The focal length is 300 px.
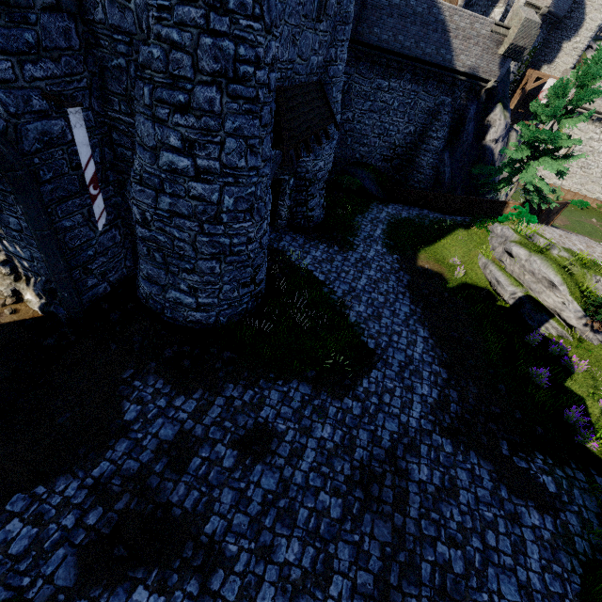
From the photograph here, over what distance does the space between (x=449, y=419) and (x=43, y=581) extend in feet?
33.6

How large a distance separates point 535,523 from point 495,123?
2516 cm

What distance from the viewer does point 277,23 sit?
21.6 ft

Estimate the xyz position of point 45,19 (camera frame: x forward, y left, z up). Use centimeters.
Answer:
(586, 497, 548)

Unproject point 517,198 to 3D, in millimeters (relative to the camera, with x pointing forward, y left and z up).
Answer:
(31047, -22363, 10527)

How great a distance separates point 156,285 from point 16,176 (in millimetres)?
4338

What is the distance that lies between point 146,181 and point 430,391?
34.7 feet

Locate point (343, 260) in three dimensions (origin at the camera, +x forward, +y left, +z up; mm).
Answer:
(14875, -2115, 2022)

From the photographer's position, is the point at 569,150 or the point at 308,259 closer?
the point at 308,259

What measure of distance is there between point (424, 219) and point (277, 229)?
34.7 ft

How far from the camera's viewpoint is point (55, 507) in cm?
607

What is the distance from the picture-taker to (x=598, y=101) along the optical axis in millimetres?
30094

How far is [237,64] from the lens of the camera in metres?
6.18

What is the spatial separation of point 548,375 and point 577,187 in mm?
36192

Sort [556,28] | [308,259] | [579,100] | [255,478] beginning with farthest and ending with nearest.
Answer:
[556,28], [579,100], [308,259], [255,478]

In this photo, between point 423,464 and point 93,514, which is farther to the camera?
point 423,464

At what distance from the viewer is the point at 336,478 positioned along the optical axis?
758 centimetres

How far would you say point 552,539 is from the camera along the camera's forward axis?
23.9 ft

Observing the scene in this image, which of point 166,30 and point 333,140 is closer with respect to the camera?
point 166,30

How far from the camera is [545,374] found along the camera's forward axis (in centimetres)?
1139

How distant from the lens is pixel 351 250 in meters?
15.6

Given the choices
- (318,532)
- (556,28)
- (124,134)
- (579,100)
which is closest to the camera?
(318,532)

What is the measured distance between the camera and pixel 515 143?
21.0m
